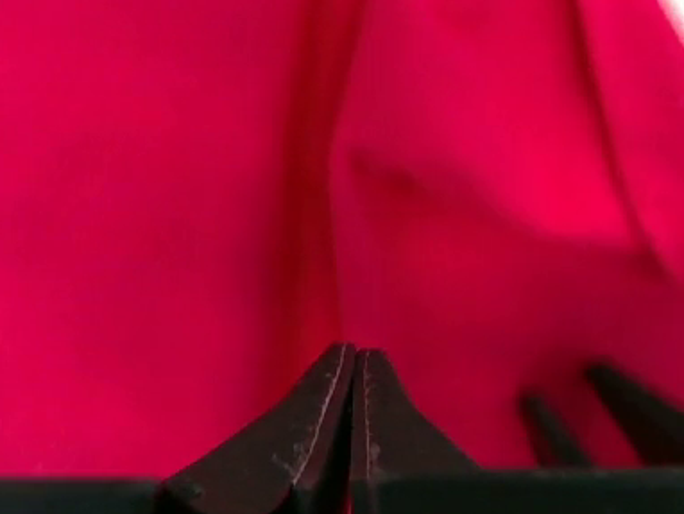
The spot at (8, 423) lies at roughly 18.8 centimeters from the camera.
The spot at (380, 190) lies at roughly 19.1 centimeters from the camera.
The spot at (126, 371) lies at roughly 19.2 centimeters from the camera.
